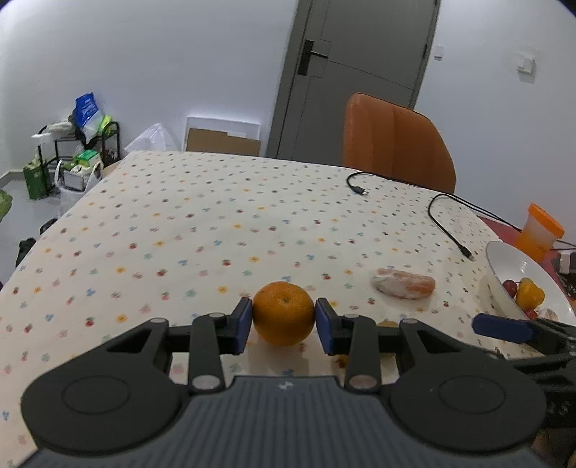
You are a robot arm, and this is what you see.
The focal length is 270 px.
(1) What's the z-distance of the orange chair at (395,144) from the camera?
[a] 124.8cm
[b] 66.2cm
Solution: b
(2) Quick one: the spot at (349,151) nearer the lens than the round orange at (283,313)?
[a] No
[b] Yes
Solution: a
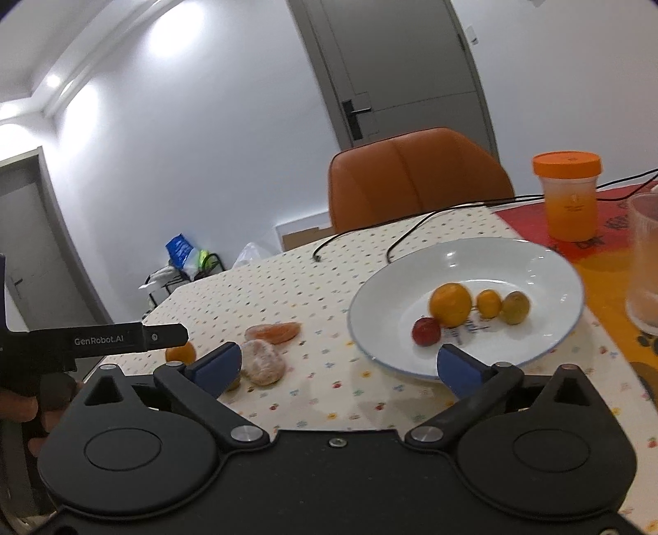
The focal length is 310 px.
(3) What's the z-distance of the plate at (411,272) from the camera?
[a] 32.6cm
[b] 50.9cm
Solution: a
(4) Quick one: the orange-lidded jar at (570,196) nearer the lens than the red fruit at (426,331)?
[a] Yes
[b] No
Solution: b
